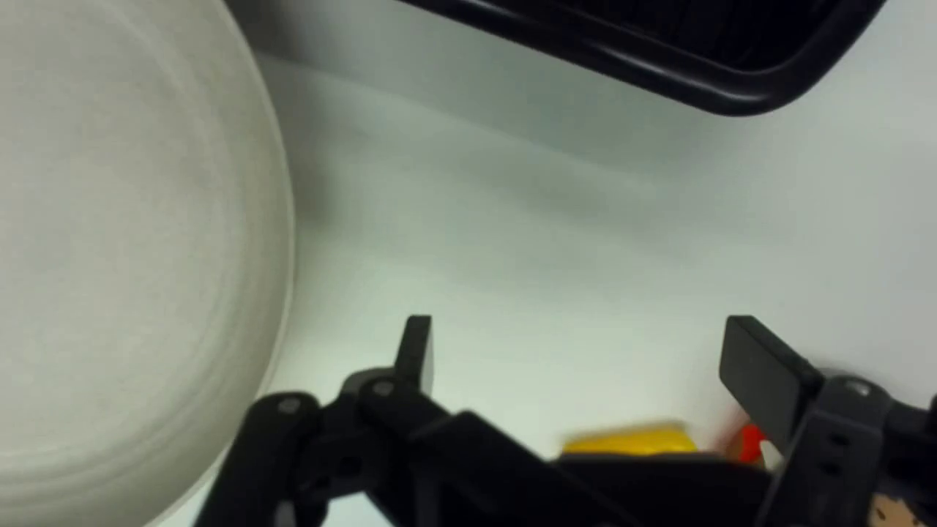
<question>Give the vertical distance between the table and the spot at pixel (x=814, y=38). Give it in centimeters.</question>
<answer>3.1 cm.</answer>
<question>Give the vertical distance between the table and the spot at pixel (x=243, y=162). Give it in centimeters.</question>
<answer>1.8 cm.</answer>
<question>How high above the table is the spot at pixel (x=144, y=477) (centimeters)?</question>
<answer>2.0 cm.</answer>
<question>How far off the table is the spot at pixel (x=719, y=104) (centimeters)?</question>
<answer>2.6 cm.</answer>
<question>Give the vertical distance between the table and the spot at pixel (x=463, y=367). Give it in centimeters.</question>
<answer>0.0 cm.</answer>
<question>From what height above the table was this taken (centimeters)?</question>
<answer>20.6 cm.</answer>
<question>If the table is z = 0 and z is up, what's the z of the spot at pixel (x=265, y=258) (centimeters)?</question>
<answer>1.7 cm.</answer>
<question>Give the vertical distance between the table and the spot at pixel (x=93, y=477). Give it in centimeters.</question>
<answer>1.6 cm.</answer>
